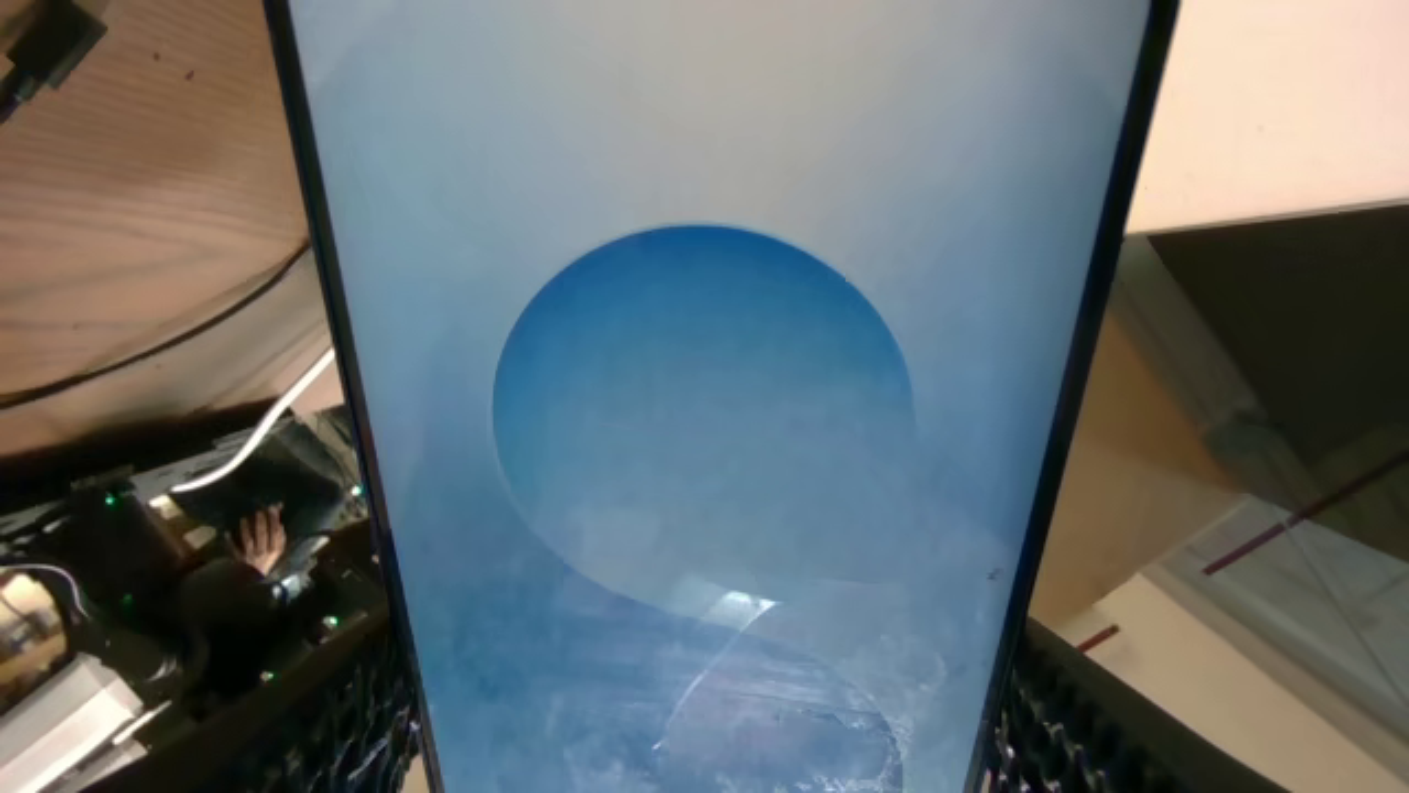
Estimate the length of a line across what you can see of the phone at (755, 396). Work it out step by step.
Real size ≈ 7.6 cm
Edge pixels: (351, 396), (1077, 396)
Apparent size = 1077 − 351 = 726 px
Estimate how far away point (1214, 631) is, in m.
2.51
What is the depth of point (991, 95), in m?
0.06
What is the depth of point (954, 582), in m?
0.08
